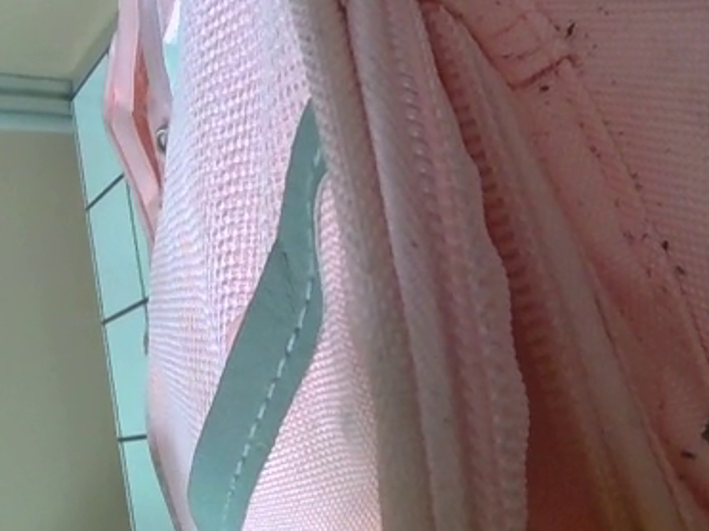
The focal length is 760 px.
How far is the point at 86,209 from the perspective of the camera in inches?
26.79

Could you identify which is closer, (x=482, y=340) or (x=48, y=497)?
(x=482, y=340)

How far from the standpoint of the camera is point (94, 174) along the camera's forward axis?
65.7cm

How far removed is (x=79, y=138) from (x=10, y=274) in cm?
14.3

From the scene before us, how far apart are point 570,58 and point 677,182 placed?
20mm

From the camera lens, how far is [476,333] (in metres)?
0.07

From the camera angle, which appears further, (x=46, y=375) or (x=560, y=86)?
(x=46, y=375)

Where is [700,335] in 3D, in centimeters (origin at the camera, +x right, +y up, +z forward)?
(4.0, -0.8, 8.3)

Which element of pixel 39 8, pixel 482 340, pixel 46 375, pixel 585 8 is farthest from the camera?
pixel 46 375

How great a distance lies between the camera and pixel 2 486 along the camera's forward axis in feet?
2.21

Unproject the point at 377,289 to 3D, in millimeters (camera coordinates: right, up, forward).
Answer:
(2, -2, 68)

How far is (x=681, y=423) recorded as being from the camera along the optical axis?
83 mm

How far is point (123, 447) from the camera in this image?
0.65 metres

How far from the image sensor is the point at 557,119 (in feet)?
0.29

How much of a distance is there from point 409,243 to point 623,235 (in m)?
0.03

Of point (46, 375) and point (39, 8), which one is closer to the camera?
point (39, 8)

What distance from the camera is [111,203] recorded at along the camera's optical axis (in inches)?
24.71

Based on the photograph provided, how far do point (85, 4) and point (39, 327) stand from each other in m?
0.29

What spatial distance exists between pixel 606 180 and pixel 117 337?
0.60m

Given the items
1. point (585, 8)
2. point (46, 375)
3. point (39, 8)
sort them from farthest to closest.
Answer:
point (46, 375)
point (39, 8)
point (585, 8)

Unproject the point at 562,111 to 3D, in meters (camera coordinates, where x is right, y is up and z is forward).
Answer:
(0.025, 0.019, 0.089)

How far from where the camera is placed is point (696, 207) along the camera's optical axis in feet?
0.27
